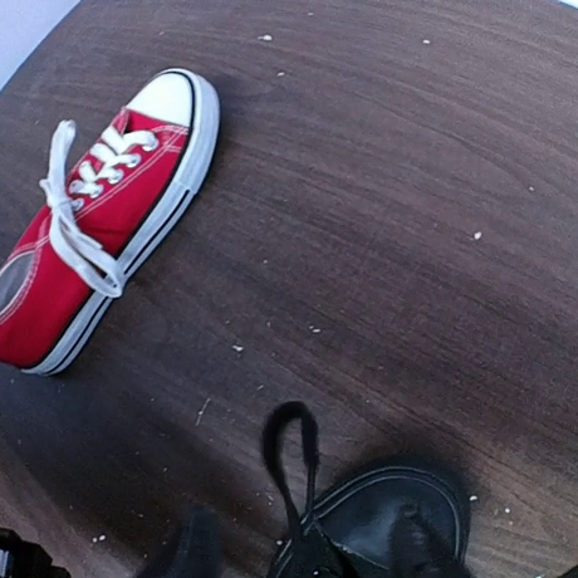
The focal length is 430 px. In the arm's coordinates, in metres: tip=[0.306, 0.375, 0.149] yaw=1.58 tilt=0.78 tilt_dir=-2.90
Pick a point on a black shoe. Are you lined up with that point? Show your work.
Black shoe: at (357, 505)
Going straight down, the gripper lands at: (349, 487)
Error right in the picture ≈ 0.004 m
Error up in the picture ≈ -0.009 m
Picture right, in the arm's axes = (cos(yaw), sin(yaw)) = (cos(1.58), sin(1.58)) = (-0.009, 1.000)
Picture up, in the arm's axes = (-sin(yaw), cos(yaw)) = (-1.000, -0.009)
Move = error right · picture right + error up · picture up = 0.004 · (-0.009, 1.000) + (-0.009) · (-1.000, -0.009) = (0.009, 0.004) m
Target = tip + move = (0.306, 0.375) + (0.009, 0.004) = (0.315, 0.379) m
Distance to move = √(0.009² + 0.004²) = 0.010 m
Lined up (within 0.02 m)? 0.010 < 0.02, so yes
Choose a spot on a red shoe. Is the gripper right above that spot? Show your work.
Red shoe: at (111, 210)
Going straight down, the gripper lands at: (349, 487)
Error right in the picture ≈ -0.138 m
Error up in the picture ≈ 0.157 m
Picture right, in the arm's axes = (cos(yaw), sin(yaw)) = (cos(1.58), sin(1.58)) = (-0.009, 1.000)
Picture up, in the arm's axes = (-sin(yaw), cos(yaw)) = (-1.000, -0.009)
Move = error right · picture right + error up · picture up = -0.138 · (-0.009, 1.000) + 0.157 · (-1.000, -0.009) = (-0.156, -0.139) m
Target = tip + move = (0.306, 0.375) + (-0.156, -0.139) = (0.150, 0.236) m
Distance to move = √((-0.156)² + (-0.139)²) = 0.209 m
Lined up (within 0.02 m)? 0.209 ≥ 0.02, so no
